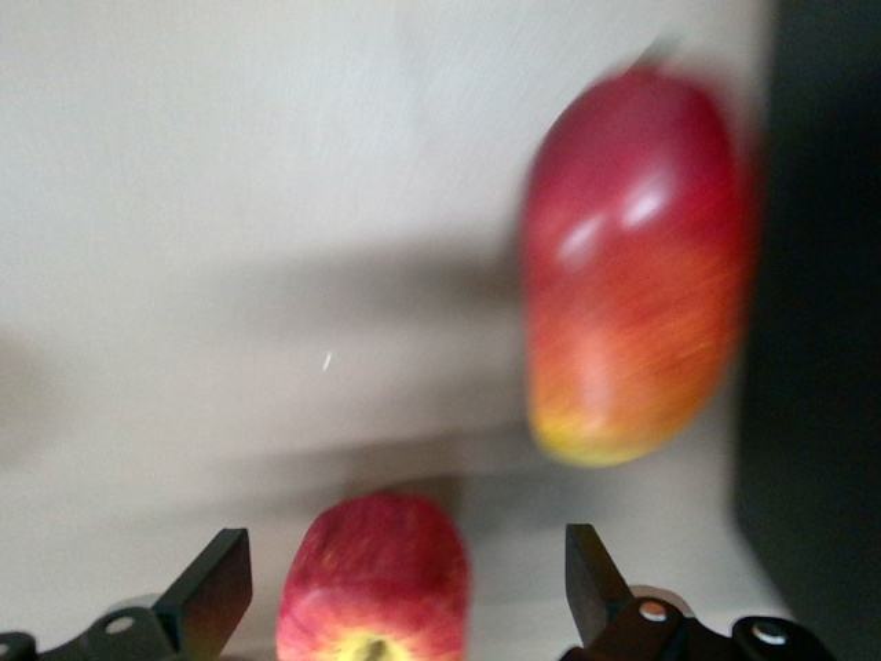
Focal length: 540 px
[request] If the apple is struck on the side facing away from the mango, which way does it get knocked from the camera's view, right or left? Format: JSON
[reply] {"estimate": "right"}
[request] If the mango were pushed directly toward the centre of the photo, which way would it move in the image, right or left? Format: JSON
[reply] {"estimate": "left"}
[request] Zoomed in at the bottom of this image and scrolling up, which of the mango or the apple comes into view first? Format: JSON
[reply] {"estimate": "the apple"}
